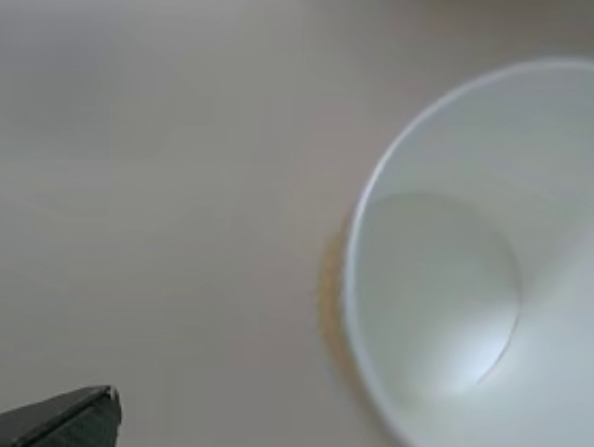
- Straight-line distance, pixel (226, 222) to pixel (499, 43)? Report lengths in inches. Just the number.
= 3.4
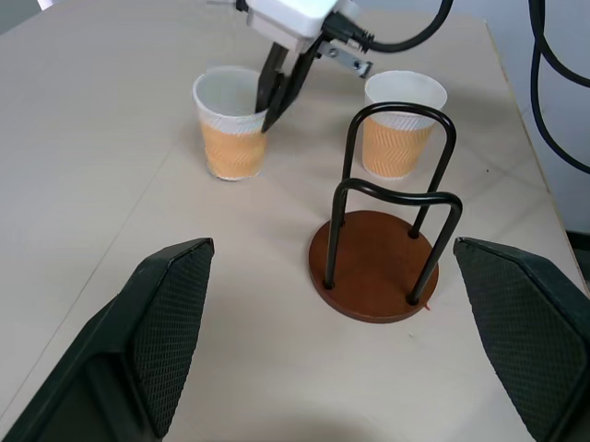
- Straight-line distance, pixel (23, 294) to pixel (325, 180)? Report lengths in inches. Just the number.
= 11.0
